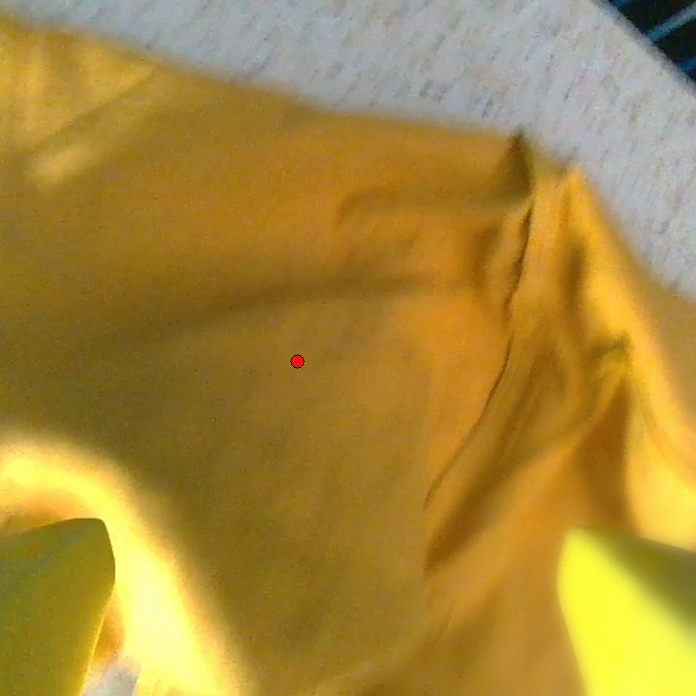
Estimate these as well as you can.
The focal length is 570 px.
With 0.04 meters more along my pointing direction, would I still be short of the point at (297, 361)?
Yes.

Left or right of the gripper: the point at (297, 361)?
Left.

